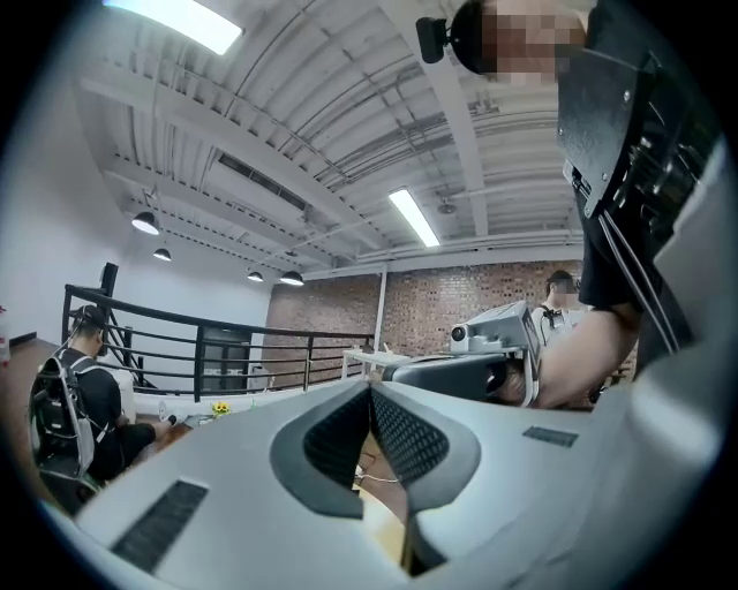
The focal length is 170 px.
Work out whether the point at (x=329, y=217) or the point at (x=224, y=279) is the more distant one.
the point at (x=224, y=279)
Work out whether the point at (x=405, y=199) or the point at (x=418, y=184) is the more distant one.
the point at (x=418, y=184)
Work out whether the point at (x=420, y=436) or the point at (x=474, y=251) is the more distant one.
the point at (x=474, y=251)
If I'm looking through this camera, how far away is the point at (x=268, y=179) (meters)?
2.91 m
How far off is the point at (x=420, y=436) from the point at (x=418, y=184) (meters)?
3.86 m
Find the distance between the point at (x=405, y=199) and the point at (x=268, y=179). (in meters)
2.83 m
How far apart are the point at (x=329, y=217) and the point at (x=224, y=279) in real space, point to point (meters)?
4.27 m
